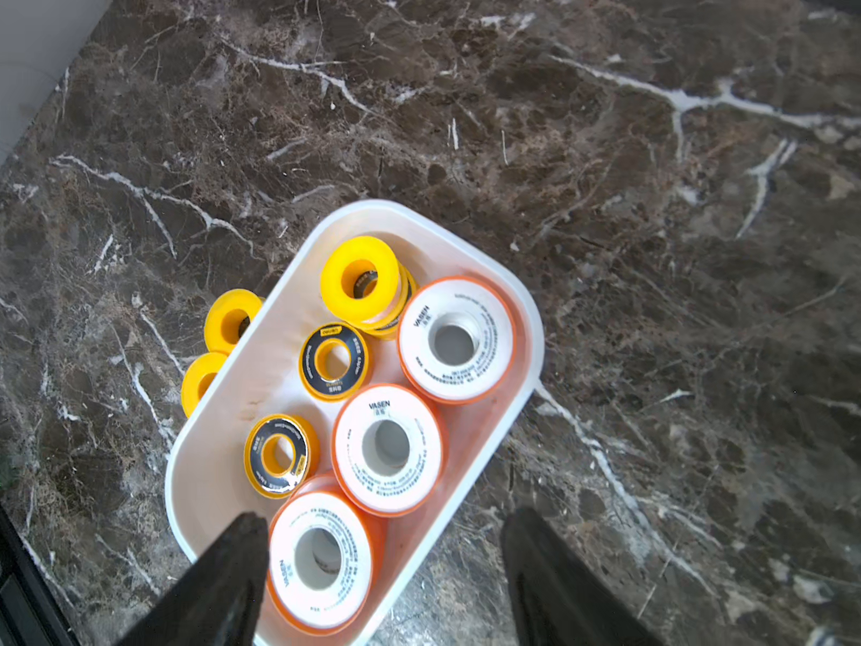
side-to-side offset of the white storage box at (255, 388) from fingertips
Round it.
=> left: 4 inches
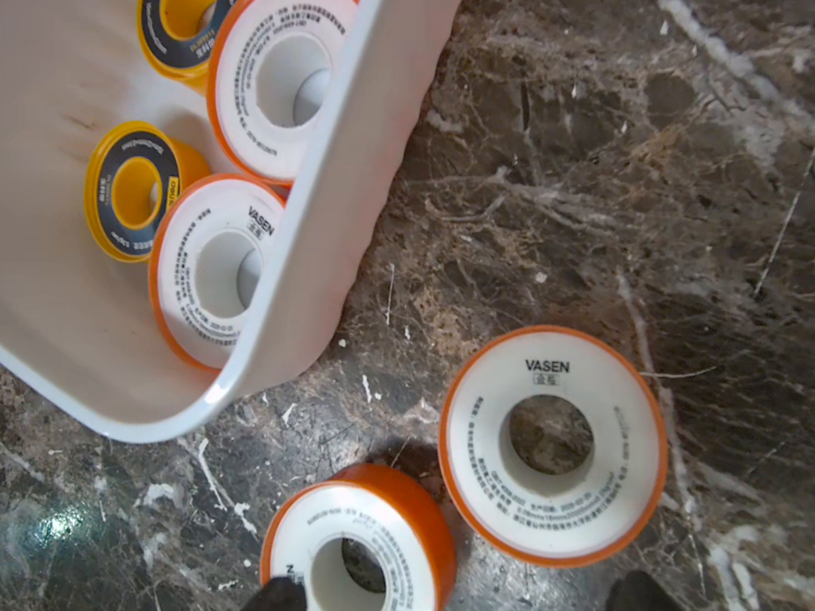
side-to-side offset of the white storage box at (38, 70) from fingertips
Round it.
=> left: 7 inches
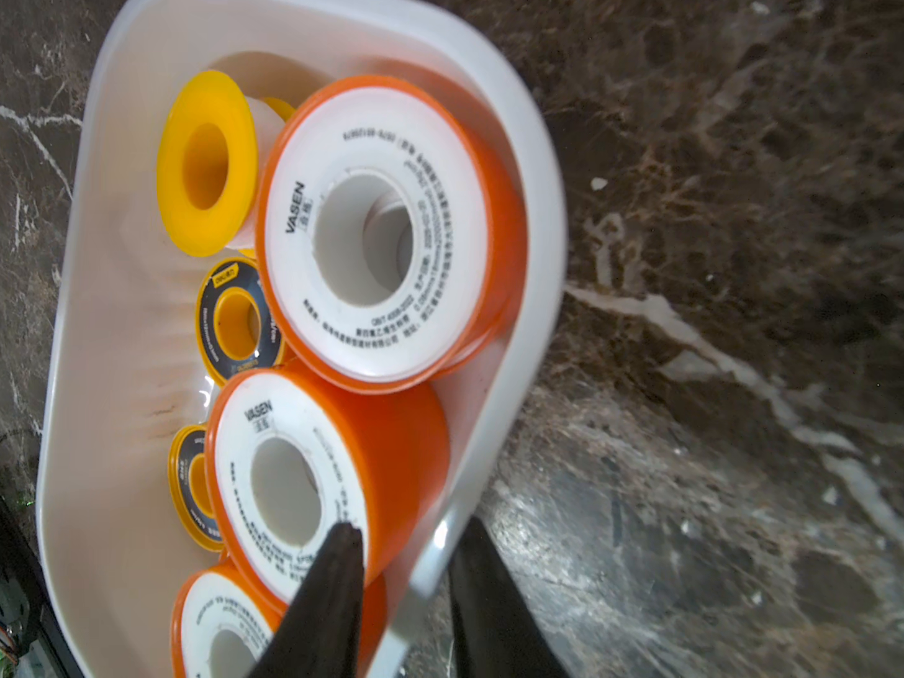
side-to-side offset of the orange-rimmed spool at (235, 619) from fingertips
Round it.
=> left: 2 inches
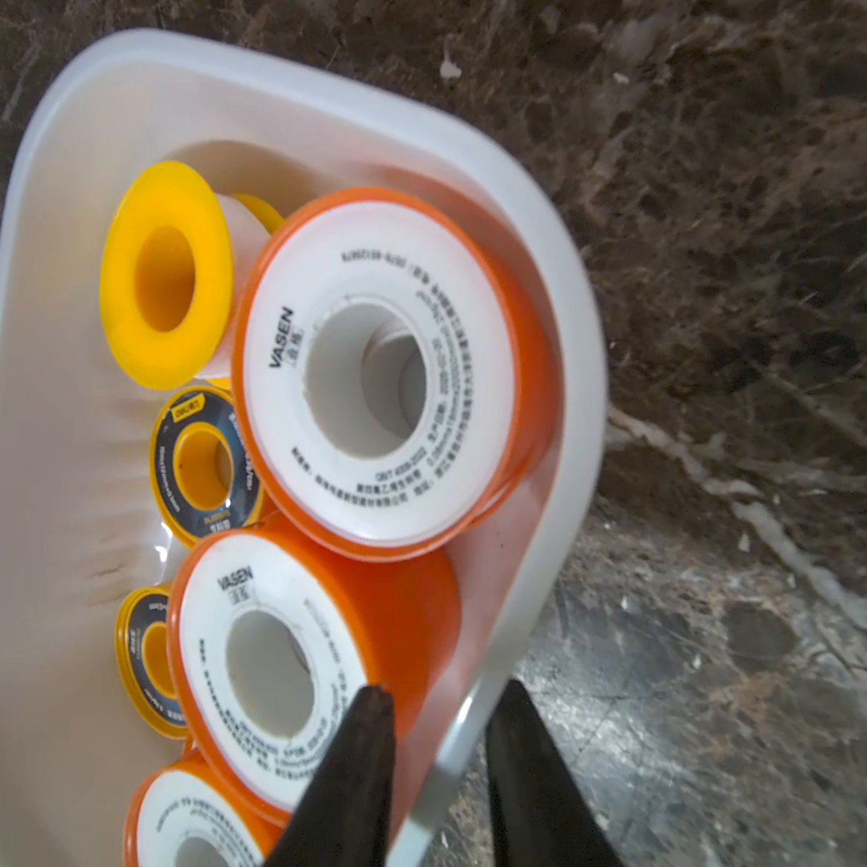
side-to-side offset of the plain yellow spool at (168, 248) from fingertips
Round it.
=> left: 3 inches
